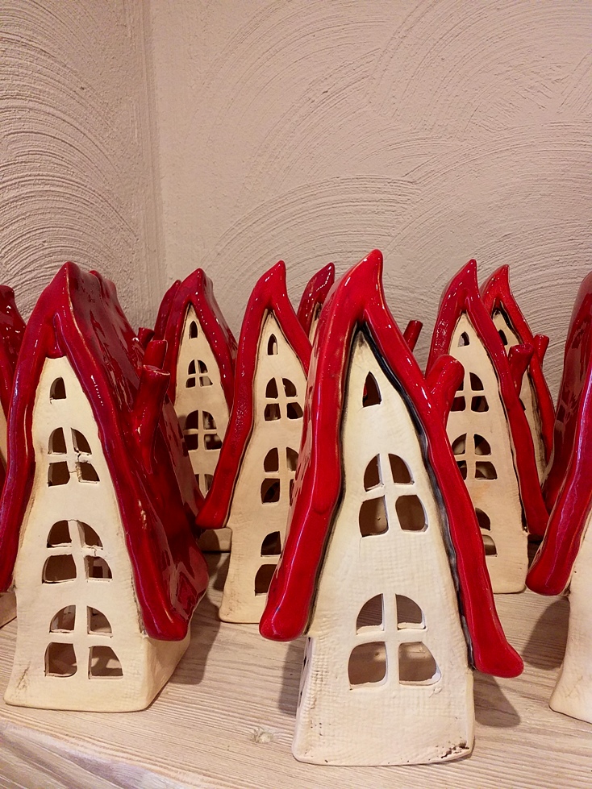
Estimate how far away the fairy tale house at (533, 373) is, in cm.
60.4
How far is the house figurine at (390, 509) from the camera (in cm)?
32.1
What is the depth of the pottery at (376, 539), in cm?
32.1
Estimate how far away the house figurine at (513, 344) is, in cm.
60.4
